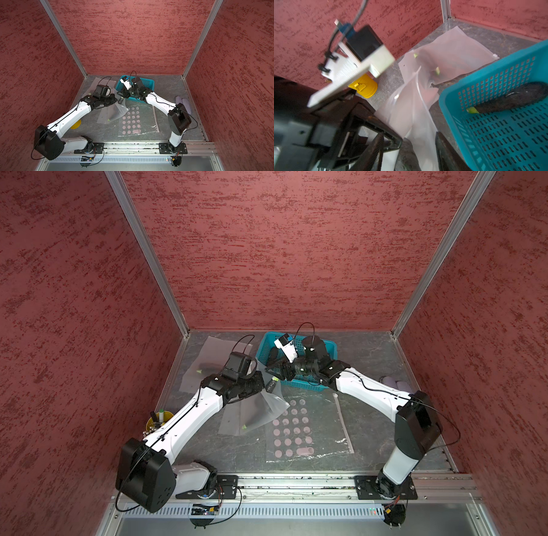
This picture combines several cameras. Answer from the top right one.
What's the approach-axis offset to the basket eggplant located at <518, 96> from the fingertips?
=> 11.9 cm
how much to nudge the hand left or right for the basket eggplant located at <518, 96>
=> 24.2 cm to the right
